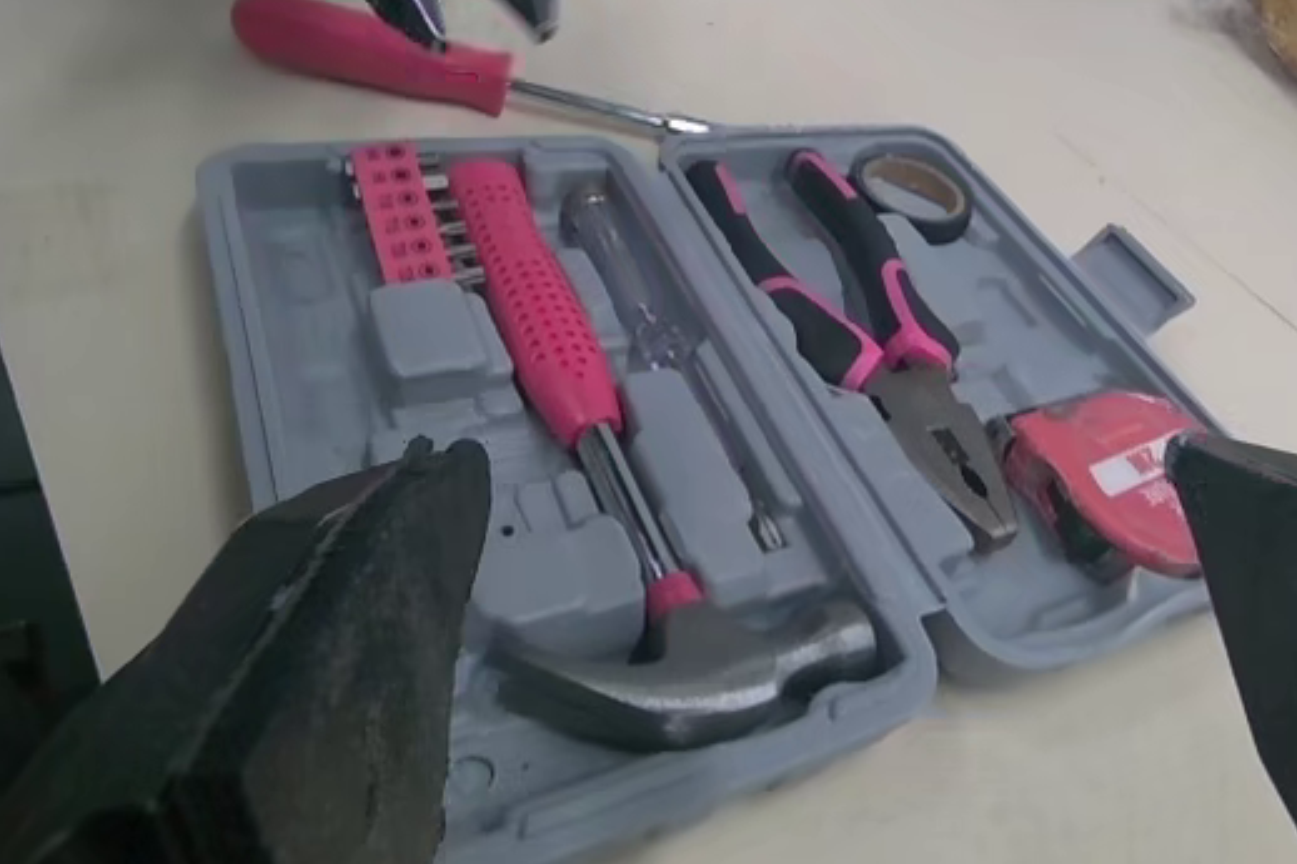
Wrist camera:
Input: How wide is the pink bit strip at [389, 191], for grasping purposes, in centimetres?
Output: Approximately 1.7 centimetres
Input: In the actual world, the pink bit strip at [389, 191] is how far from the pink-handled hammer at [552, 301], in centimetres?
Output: Approximately 5.8 centimetres
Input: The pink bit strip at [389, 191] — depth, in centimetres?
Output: Approximately 26.0 centimetres
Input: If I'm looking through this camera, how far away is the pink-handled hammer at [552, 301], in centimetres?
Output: Approximately 24.4 centimetres
